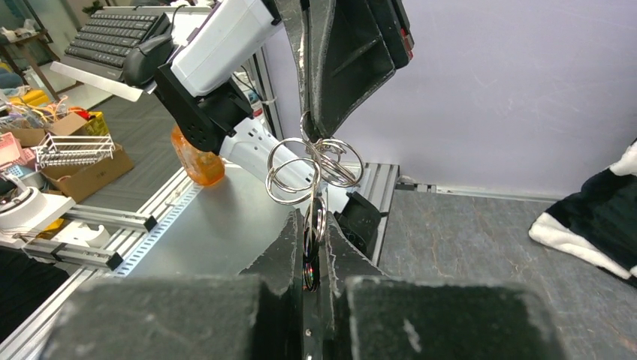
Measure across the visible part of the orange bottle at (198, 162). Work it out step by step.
Actual size ≈ 14.1 cm
Edges: (172, 143), (220, 179)
Size in pixels = √((220 − 172)² + (179 − 143)²) = 60 px
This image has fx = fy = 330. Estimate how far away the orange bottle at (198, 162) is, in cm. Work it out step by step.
Distance = focal length × actual size / size in pixels = 330 × 14.1 / 60 = 77.5 cm
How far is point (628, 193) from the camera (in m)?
0.490
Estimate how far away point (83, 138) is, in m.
2.374
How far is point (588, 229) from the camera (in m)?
0.531
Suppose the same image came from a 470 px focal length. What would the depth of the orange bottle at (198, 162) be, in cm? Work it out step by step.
Distance = focal length × actual size / size in pixels = 470 × 14.1 / 60 = 110.5 cm
